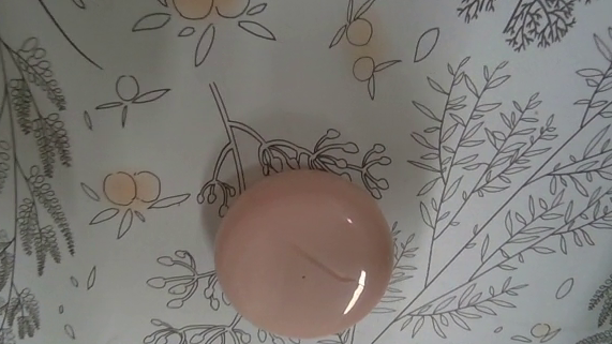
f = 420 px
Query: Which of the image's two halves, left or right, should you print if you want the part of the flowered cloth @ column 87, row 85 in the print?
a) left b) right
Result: a)
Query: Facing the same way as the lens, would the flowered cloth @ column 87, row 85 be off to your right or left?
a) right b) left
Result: b)
